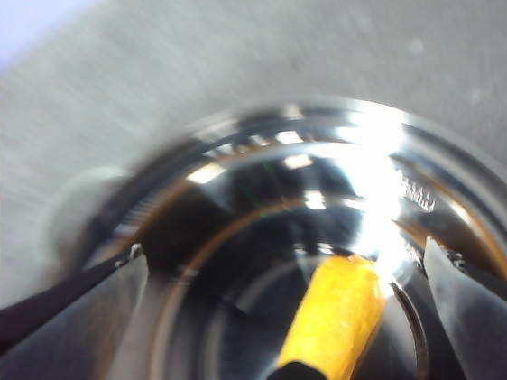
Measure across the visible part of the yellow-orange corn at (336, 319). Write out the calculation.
Real span ≈ 6.2 cm
Edge pixels: (315, 369), (363, 259)
Span in the image = √((363 − 315)² + (369 − 259)²) = 120 px
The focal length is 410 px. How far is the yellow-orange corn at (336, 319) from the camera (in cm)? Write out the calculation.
Distance from the camera = focal length × real span / span in the image = 410 × 6.2 / 120 = 21.2 cm
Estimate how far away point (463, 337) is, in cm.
11.1
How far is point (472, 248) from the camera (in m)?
0.194
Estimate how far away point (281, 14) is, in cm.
46.4
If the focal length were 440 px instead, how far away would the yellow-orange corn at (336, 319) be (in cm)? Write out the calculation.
Distance from the camera = focal length × real span / span in the image = 440 × 6.2 / 120 = 22.7 cm
